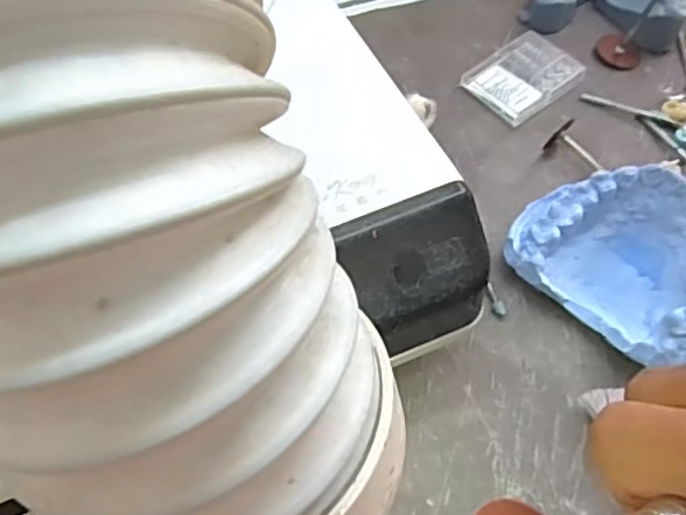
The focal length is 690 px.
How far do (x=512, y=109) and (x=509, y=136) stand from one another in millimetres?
13

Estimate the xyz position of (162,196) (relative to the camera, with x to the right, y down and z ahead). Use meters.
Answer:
(-0.019, -0.006, 0.070)

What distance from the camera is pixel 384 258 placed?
0.637ft

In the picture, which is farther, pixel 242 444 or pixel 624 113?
pixel 624 113

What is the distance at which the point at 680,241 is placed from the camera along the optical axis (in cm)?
24.4

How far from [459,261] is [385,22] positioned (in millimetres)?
177

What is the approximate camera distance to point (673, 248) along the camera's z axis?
245 millimetres

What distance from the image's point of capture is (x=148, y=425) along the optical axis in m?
0.08

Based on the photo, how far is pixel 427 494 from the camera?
222mm

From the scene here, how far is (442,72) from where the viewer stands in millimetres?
318

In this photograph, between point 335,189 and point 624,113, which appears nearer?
point 335,189

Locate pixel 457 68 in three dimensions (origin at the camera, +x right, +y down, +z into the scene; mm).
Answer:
(52, -87, 320)

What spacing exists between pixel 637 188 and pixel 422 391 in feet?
0.33

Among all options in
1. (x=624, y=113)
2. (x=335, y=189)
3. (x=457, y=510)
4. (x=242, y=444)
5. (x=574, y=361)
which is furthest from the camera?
(x=624, y=113)

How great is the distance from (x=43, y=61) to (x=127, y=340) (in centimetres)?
2.9

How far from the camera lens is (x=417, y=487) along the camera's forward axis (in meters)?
0.22

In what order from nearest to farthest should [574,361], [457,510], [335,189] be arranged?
[335,189] < [457,510] < [574,361]

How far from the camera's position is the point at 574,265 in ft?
0.84

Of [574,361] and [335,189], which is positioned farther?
[574,361]

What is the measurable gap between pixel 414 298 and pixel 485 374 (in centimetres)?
6.0

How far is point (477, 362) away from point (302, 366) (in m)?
0.16

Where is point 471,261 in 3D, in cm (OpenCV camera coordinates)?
(3.7, 0.1, 20.2)

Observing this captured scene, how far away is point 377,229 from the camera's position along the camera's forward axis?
0.632 ft
